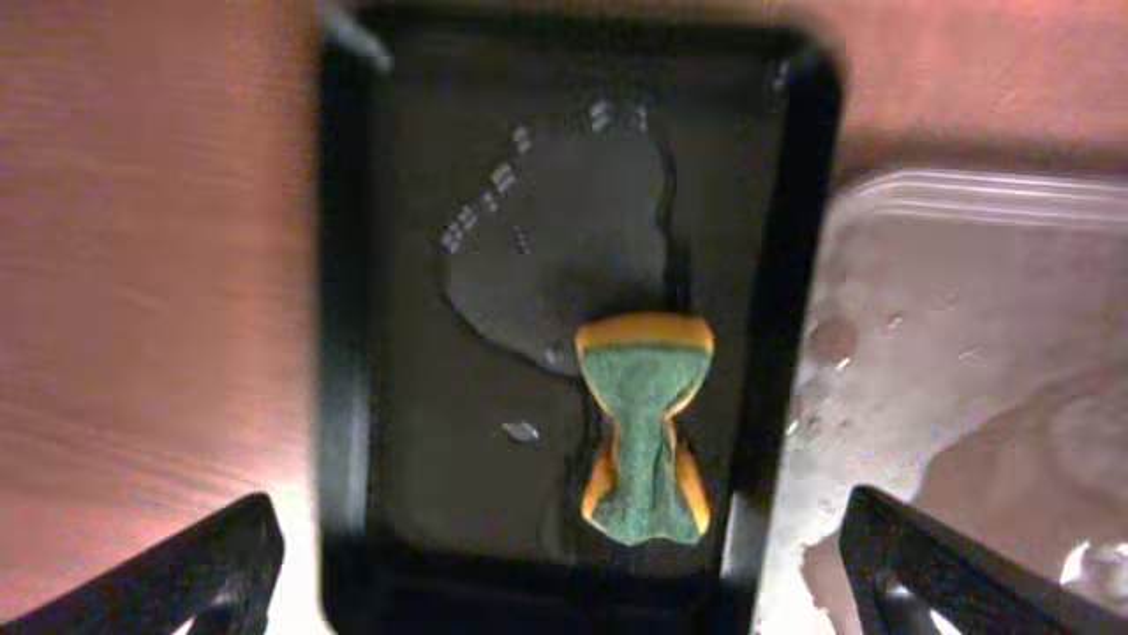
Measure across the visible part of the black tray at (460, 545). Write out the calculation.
Actual span ~ 19.9 cm
Edges: (321, 319), (800, 324)
Apparent span = sqrt((800 - 321)**2 + (324 - 319)**2) = 479 px
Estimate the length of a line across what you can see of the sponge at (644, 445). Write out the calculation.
Actual span ~ 9.6 cm
Edges: (644, 313), (644, 540)
Apparent span = 540 - 313 = 227 px
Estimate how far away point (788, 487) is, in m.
0.258
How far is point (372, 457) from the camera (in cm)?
27.2
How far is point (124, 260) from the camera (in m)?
0.264
